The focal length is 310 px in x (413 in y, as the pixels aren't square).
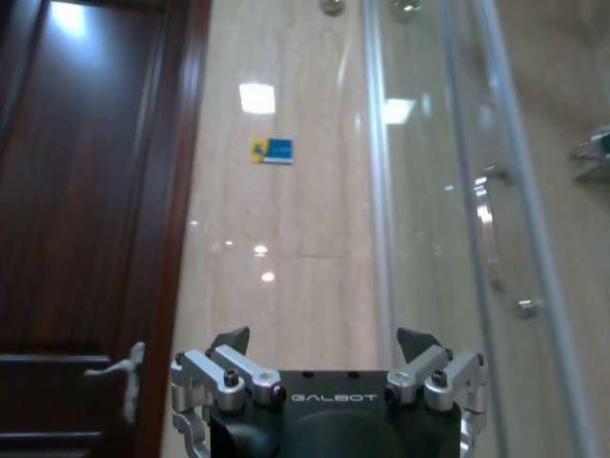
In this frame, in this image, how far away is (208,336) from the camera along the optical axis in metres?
0.77

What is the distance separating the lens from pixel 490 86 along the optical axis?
0.49 m
